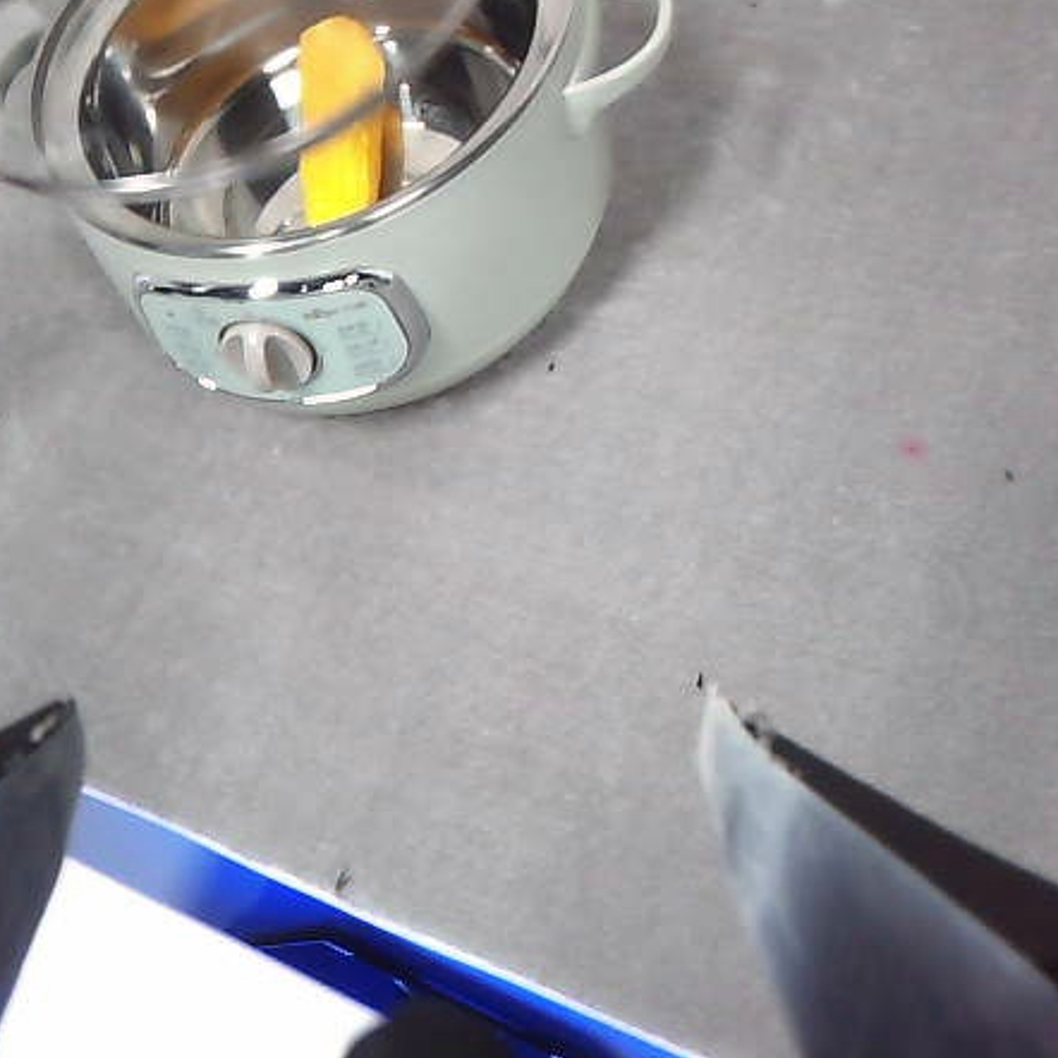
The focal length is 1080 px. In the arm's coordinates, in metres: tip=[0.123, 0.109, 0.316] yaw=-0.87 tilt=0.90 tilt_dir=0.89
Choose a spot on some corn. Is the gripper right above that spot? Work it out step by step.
Corn: at (336, 104)
Going straight down, the gripper lands at: (607, 1014)
Gap right in the picture: about -0.085 m
Gap up in the picture: about 0.370 m
Picture right, in the arm's axes = (cos(yaw), sin(yaw)) = (cos(-0.87), sin(-0.87)) = (0.645, -0.764)
Picture up, in the arm's axes = (-sin(yaw), cos(yaw)) = (0.764, 0.645)
Move = gap right * picture right + gap up * picture up = -0.085 * (0.645, -0.764) + 0.370 * (0.764, 0.645) = (0.228, 0.304) m
New position = tip + move = (0.123, 0.109) + (0.228, 0.304) = (0.351, 0.413) m
Distance to move = sqrt(0.228^2 + 0.304^2) = 0.380 m
Lined up (within 0.02 m)? 0.380 >= 0.02, so no
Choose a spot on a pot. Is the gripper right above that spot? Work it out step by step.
Pot: at (441, 259)
Going straight down, the gripper lands at: (607, 1014)
Gap right in the picture: about -0.035 m
Gap up in the picture: about 0.260 m
Picture right, in the arm's axes = (cos(yaw), sin(yaw)) = (cos(-0.87), sin(-0.87)) = (0.645, -0.764)
Picture up, in the arm's axes = (-sin(yaw), cos(yaw)) = (0.764, 0.645)
Move = gap right * picture right + gap up * picture up = -0.035 * (0.645, -0.764) + 0.260 * (0.764, 0.645) = (0.176, 0.194) m
New position = tip + move = (0.123, 0.109) + (0.176, 0.194) = (0.299, 0.303) m
Distance to move = sqrt(0.176^2 + 0.194^2) = 0.262 m
Lined up (within 0.02 m)? 0.262 >= 0.02, so no
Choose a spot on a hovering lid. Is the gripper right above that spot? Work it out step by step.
Hovering lid: at (108, 99)
Going straight down, the gripper lands at: (607, 1014)
Gap right in the picture: about -0.184 m
Gap up in the picture: about 0.370 m
Picture right, in the arm's axes = (cos(yaw), sin(yaw)) = (cos(-0.87), sin(-0.87)) = (0.645, -0.764)
Picture up, in the arm's axes = (-sin(yaw), cos(yaw)) = (0.764, 0.645)
Move = gap right * picture right + gap up * picture up = -0.184 * (0.645, -0.764) + 0.370 * (0.764, 0.645) = (0.164, 0.379) m
New position = tip + move = (0.123, 0.109) + (0.164, 0.379) = (0.287, 0.488) m
Distance to move = sqrt(0.164^2 + 0.379^2) = 0.413 m
Lined up (within 0.02 m)? 0.413 >= 0.02, so no
